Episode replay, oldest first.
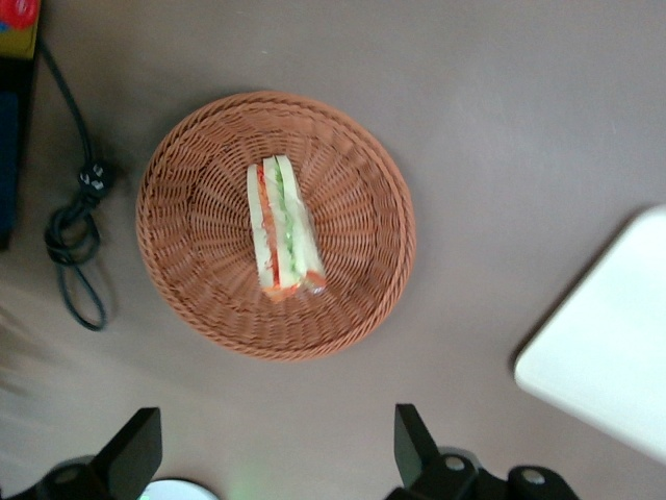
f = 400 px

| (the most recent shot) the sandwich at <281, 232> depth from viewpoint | 37.3 centimetres |
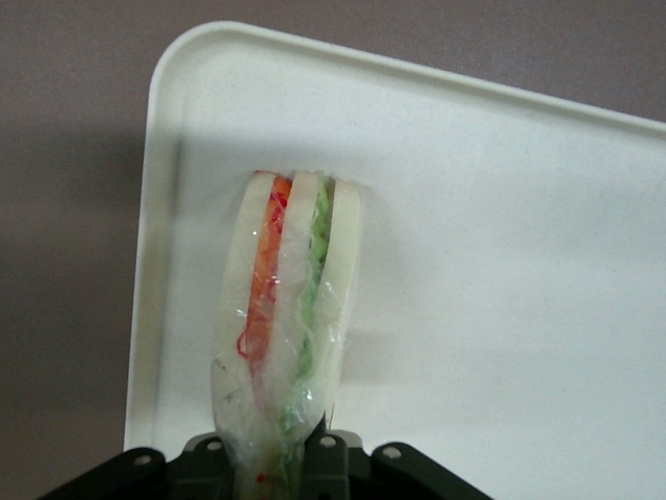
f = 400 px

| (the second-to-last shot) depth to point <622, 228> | 45.3 centimetres |
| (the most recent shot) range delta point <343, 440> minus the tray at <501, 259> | -8.0 centimetres |
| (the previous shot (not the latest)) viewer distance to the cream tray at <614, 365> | 51.2 centimetres |
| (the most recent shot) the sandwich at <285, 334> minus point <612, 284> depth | -7.5 centimetres |
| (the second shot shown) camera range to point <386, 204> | 19.1 centimetres |
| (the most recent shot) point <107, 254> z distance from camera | 20.1 centimetres |
